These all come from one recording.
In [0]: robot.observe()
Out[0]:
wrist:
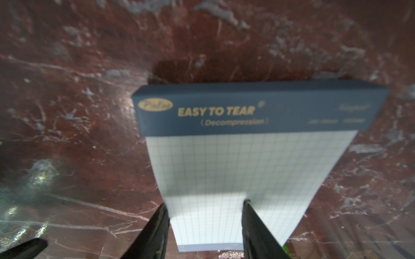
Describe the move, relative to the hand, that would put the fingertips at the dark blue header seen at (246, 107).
right: 0.6 inches / up: 2.8 inches / back: 0.5 inches
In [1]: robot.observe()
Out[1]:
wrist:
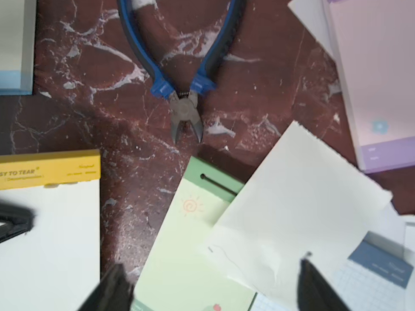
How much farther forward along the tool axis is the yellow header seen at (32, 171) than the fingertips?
approximately 4.5 inches
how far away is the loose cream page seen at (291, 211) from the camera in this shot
approximately 8.7 inches
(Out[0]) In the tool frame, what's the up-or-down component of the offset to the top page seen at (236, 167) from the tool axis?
up: 1.4 inches
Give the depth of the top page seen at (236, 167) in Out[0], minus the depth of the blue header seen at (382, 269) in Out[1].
-5.4 inches
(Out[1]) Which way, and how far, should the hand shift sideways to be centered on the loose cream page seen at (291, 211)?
right: 2.4 inches
